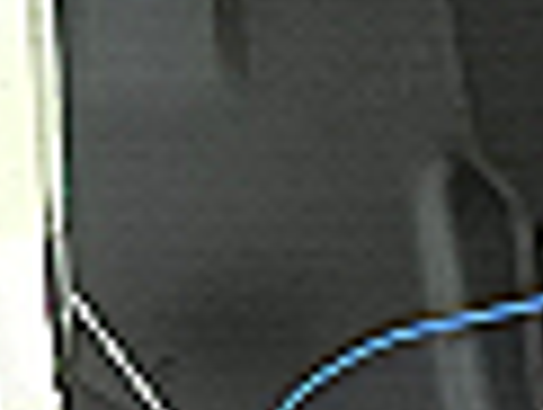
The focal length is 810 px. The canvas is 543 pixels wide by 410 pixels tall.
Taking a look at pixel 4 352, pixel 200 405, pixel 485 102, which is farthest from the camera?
pixel 4 352

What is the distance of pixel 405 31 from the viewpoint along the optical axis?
45.0 cm

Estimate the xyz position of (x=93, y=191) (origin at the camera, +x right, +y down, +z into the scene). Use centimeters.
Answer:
(-9.0, -0.7, 41.5)

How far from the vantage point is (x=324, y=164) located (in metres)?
0.432

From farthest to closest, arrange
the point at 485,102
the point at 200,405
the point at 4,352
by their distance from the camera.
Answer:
the point at 4,352, the point at 485,102, the point at 200,405

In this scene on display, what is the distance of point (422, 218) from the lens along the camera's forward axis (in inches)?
16.55

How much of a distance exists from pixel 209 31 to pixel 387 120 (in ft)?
0.356

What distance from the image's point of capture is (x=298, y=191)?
428mm

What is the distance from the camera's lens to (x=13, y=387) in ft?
2.238

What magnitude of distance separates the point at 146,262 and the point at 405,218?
135 mm

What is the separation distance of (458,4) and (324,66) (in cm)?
12.1

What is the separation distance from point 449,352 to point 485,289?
3.6 cm

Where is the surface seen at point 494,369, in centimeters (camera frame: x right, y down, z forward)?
(10.8, 8.0, 38.9)

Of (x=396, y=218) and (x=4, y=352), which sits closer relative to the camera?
(x=396, y=218)

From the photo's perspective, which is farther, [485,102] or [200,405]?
[485,102]

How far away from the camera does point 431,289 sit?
1.352ft

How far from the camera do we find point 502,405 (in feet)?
1.257

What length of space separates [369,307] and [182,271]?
0.317 feet

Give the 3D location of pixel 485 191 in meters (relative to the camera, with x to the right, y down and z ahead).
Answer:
(0.111, -0.007, 0.413)

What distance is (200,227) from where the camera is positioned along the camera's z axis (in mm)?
422

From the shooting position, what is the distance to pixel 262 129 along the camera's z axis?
435 millimetres

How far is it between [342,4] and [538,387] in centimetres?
22.8
